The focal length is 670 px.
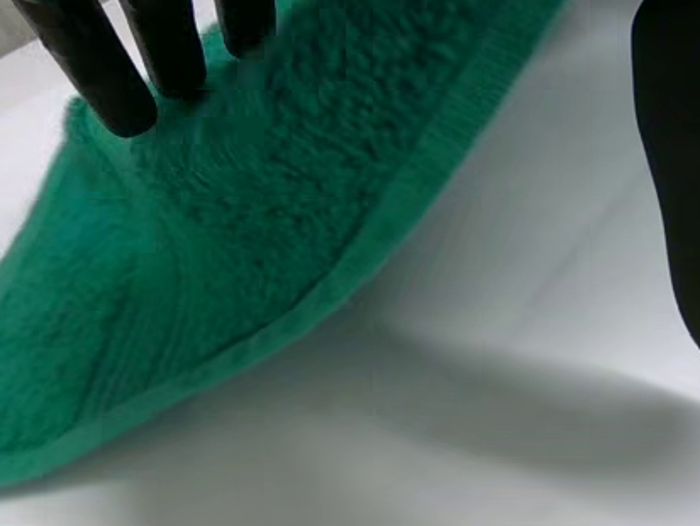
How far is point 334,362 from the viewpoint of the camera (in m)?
0.188

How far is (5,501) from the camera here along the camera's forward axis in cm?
18.3

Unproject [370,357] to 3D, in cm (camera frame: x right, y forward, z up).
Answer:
(0.6, 18.6, -2.6)

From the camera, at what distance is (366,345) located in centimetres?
18.9

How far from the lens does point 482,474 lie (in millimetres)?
155

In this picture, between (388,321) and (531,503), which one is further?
(388,321)

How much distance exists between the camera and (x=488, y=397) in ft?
0.552

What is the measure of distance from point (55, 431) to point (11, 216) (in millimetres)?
130

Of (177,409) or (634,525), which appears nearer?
(634,525)

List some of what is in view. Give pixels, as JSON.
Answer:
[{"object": "cloth", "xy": [222, 263]}]

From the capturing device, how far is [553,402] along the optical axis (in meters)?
0.163

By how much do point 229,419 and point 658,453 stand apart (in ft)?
0.359

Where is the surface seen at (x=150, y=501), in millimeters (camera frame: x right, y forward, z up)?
(-52, 172, -62)

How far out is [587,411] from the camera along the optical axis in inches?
6.28

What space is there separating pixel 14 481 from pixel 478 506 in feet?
0.422

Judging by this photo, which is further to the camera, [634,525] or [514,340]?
[514,340]

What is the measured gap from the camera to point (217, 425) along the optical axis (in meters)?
0.183

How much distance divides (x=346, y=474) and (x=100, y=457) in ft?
0.235
